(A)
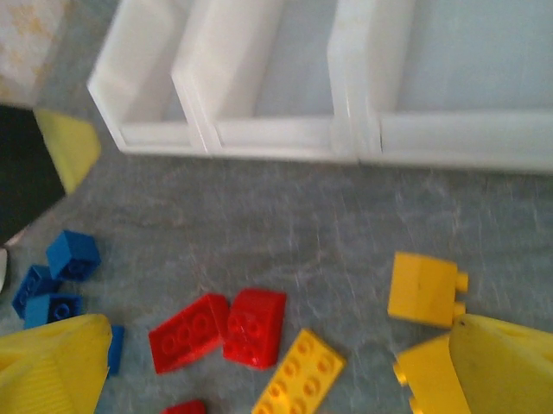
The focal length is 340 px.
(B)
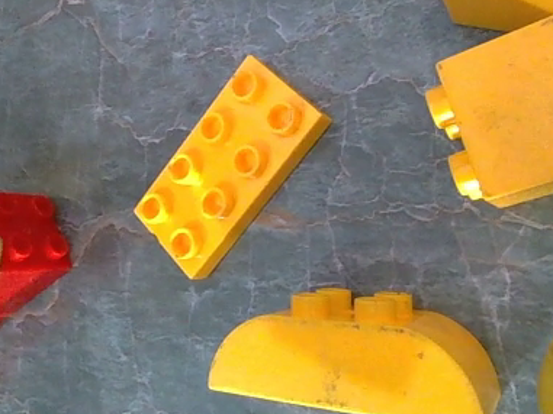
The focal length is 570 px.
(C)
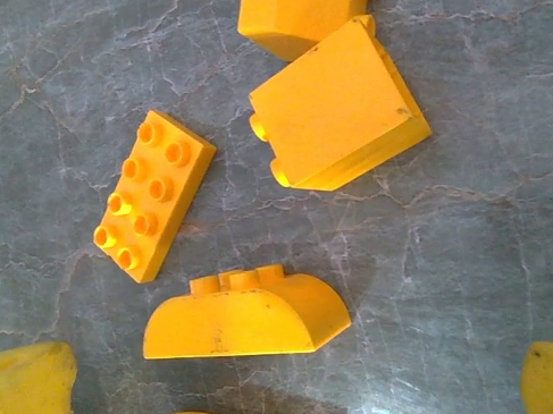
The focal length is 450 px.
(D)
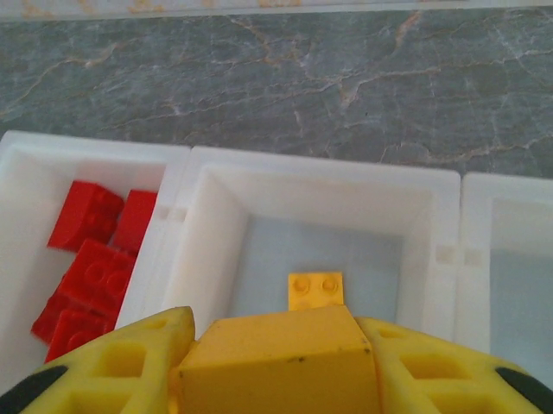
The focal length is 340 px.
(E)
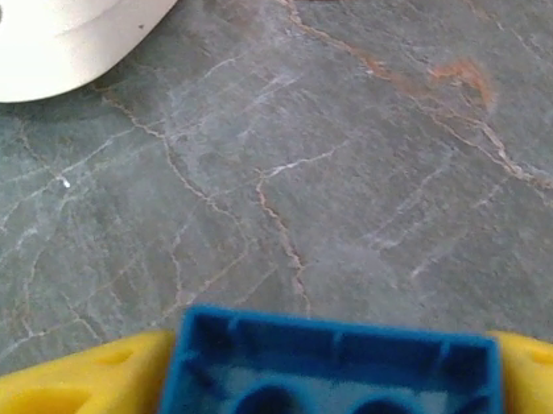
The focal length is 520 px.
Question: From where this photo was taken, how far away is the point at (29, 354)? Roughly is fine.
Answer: 106 mm

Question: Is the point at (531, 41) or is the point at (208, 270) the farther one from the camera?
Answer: The point at (531, 41)

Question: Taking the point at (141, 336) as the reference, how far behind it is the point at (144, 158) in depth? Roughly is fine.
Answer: 36 mm

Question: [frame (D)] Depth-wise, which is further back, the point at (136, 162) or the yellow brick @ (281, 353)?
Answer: The point at (136, 162)

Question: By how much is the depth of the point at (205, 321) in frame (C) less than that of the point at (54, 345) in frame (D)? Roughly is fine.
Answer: 44 mm

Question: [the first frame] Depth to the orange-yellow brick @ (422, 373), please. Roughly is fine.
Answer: 155 mm

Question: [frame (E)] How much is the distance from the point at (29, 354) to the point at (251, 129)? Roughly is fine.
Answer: 67 mm

